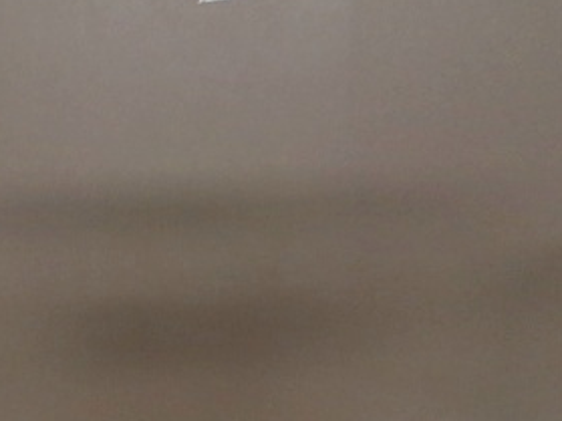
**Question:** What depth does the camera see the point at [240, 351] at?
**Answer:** Depth: 21.6 in.

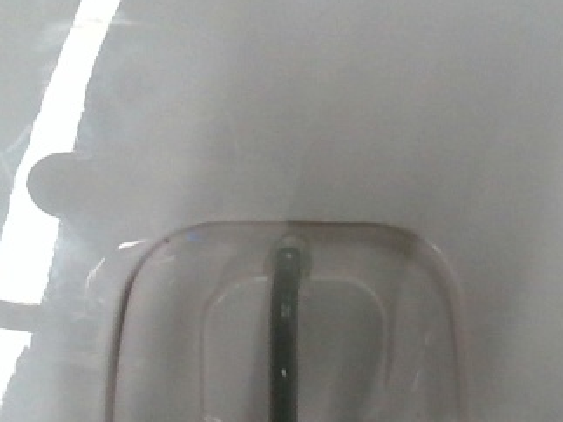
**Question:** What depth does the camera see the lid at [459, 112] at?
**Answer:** Depth: 8.2 in.

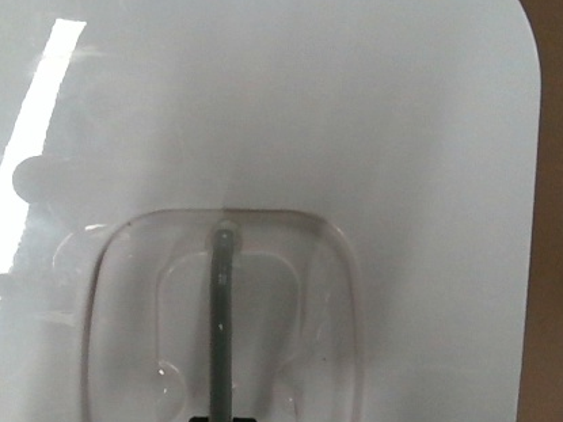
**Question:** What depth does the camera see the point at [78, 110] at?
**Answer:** Depth: 7.6 in.

